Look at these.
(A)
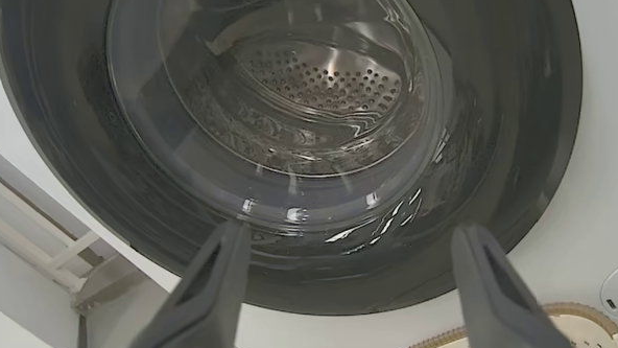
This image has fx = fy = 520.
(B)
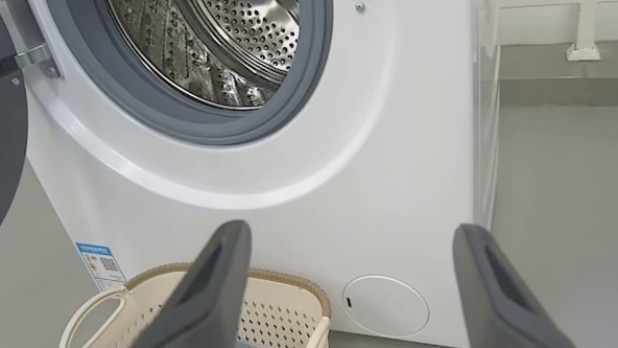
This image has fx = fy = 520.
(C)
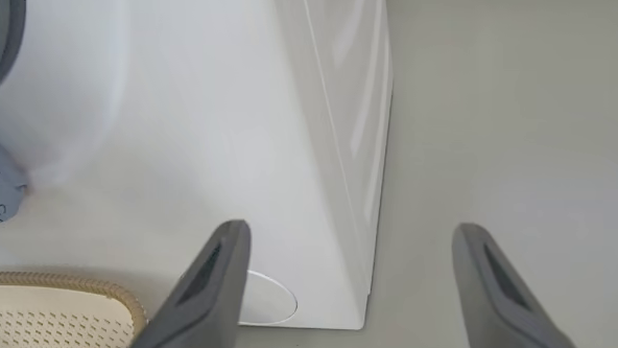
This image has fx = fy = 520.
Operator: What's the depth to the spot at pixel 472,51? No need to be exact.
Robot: It's roughly 78 cm from the lens.
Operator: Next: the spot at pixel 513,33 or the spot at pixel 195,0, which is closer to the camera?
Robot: The spot at pixel 195,0, it seems.
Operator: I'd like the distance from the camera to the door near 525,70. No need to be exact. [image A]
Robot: Roughly 34 cm from the viewpoint.
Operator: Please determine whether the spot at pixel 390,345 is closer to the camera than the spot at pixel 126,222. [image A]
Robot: Nope
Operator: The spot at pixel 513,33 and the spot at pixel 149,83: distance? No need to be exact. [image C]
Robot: Around 67 cm, point to point.
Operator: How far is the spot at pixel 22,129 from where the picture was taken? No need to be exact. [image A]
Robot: I'd say 48 cm.
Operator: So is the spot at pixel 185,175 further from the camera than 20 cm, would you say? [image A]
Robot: Yep
